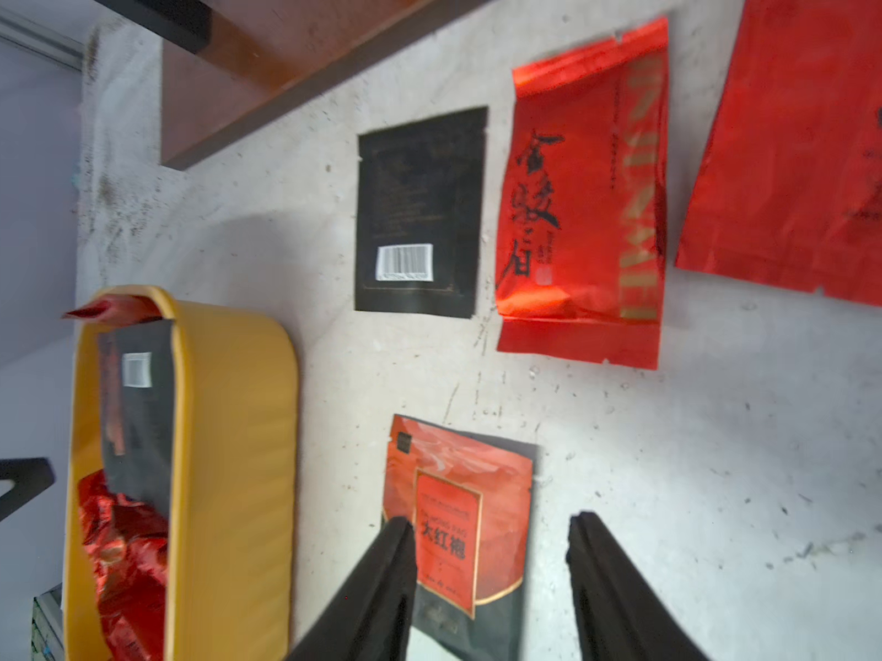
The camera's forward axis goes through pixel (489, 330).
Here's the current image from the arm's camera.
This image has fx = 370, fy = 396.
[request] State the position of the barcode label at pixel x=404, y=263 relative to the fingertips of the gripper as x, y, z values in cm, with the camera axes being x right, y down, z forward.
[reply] [-4.1, -7.8, 8.6]
